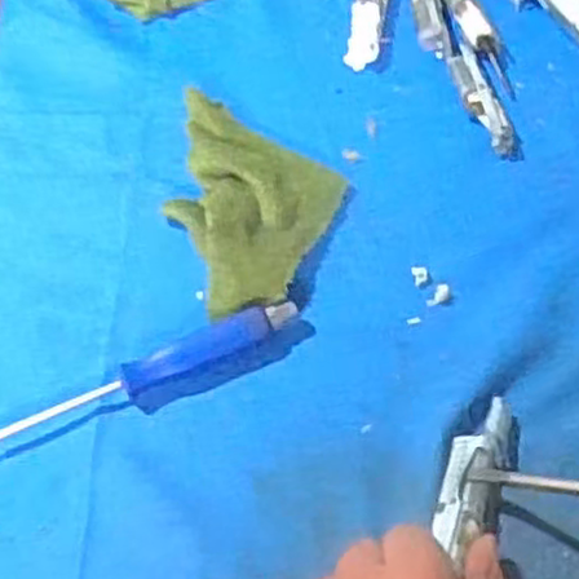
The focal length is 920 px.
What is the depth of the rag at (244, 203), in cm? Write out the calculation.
Opposite edges: (186, 94), (347, 192)
Actual size: about 10.5 cm
Size in the image = sqrt((347 - 186)^2 + (192 - 94)^2) = 188 px
Depth = focal length * actual size / size in the image = 920 * 10.5 / 188 = 51.4 cm
